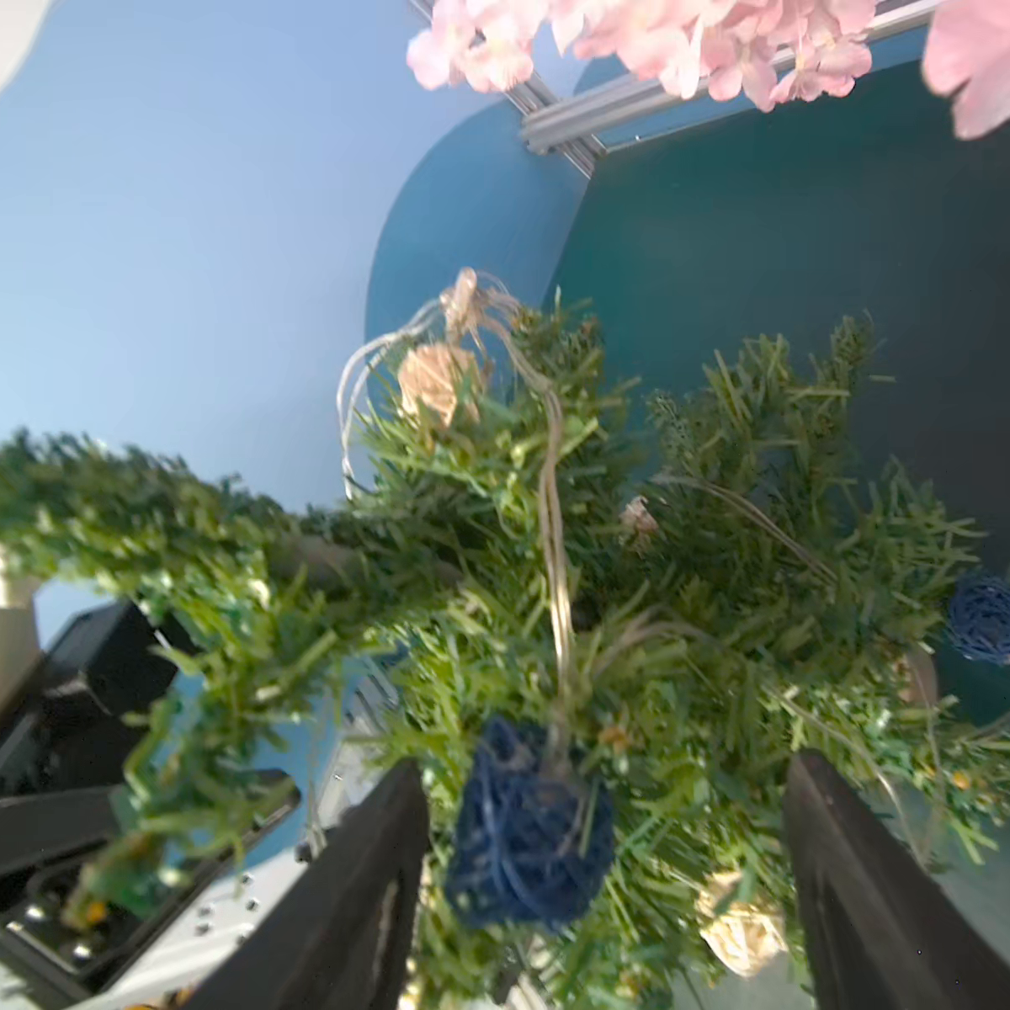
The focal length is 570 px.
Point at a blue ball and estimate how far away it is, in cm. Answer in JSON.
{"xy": [527, 871], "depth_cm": 8.8}
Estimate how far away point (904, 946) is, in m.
0.063
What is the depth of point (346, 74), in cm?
61.2
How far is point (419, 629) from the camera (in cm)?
15.4
